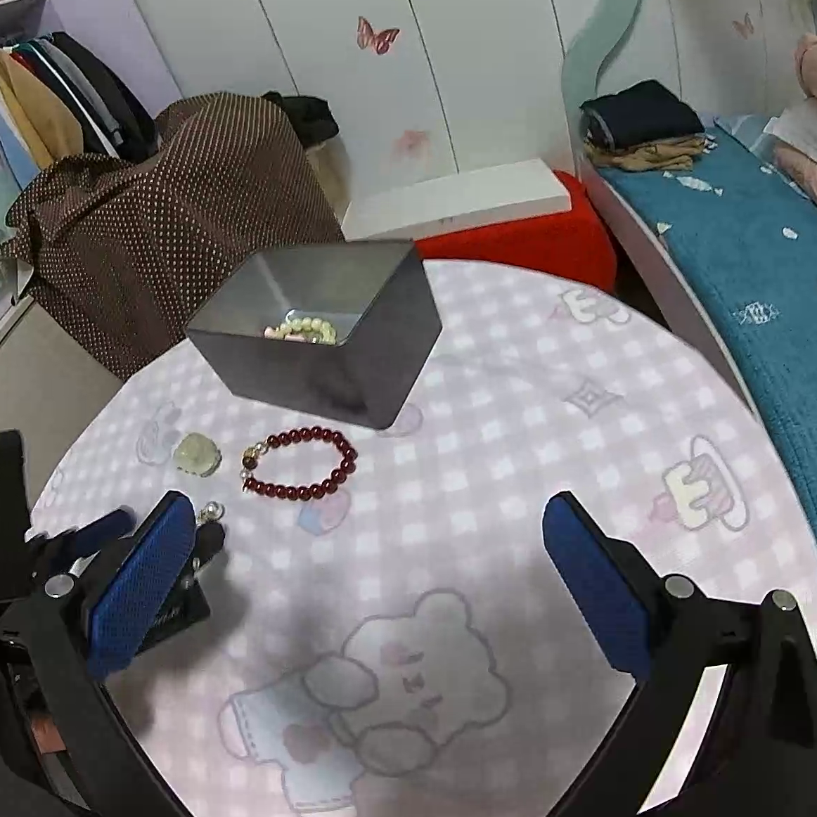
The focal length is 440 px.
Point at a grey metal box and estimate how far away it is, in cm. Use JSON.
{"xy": [264, 289], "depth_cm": 33.4}
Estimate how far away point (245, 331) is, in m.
0.324
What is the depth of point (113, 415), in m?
0.364
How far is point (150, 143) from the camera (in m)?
1.045
